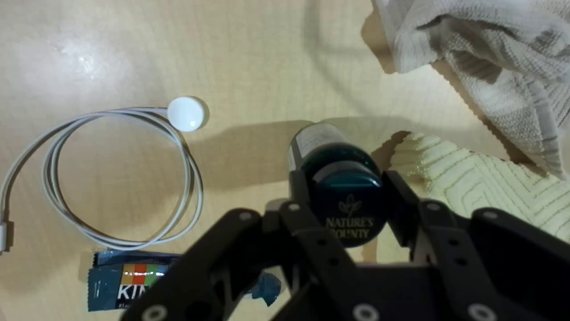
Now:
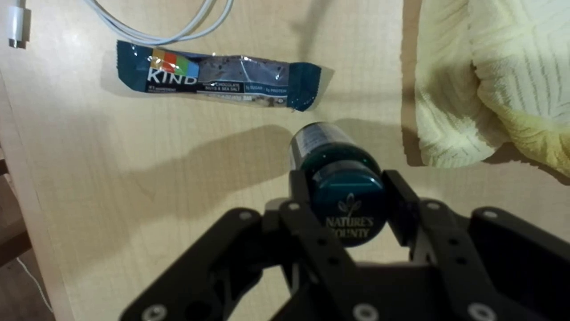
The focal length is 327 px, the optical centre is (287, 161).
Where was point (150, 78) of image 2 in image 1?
[120, 296]
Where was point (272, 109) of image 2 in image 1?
hidden
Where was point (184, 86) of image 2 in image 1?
hidden
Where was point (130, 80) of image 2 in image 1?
[101, 304]
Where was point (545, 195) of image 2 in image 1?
out of view
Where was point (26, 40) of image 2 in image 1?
[10, 244]
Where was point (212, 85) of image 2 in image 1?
hidden
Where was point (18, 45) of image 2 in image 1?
[3, 248]
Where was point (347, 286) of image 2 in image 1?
on the gripper
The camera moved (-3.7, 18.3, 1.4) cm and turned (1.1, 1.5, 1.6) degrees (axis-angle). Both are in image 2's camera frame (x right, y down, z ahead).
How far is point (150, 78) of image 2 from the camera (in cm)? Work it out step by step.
Match in image 1: (120, 296)
Lens distortion: small
With the camera's turn undone = (120, 296) rotated by (-1.1, -1.5, -1.6) degrees = (112, 310)
Disparity in y = 310 − 78 = 232 px
Pixels from centre = 310 − 161 = 149 px
Depth = (focal length × move down − pixels from centre × move ahead) ÷ disparity = (327 × 18.3 − 149 × 1.4) ÷ 232 = (5984.1 − 208.6) ÷ 232 = 5775.5 ÷ 232 = 24.9 cm
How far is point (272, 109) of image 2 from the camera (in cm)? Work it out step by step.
Match in image 1: hidden, so can't triangulate
Depth by eye ≈ 29.6 cm
